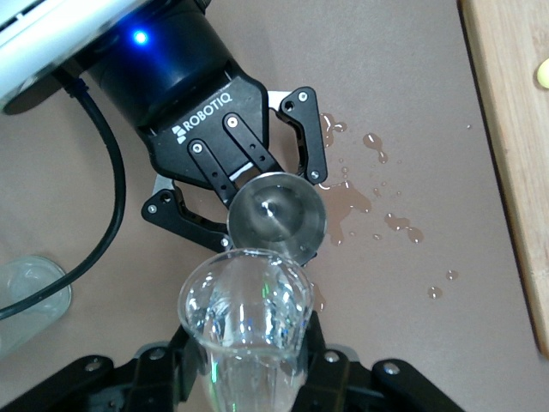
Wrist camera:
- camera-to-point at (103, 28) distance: 0.111 metres
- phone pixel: not in frame
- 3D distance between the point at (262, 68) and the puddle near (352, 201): 0.137 metres
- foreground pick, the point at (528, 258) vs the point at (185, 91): the point at (185, 91)
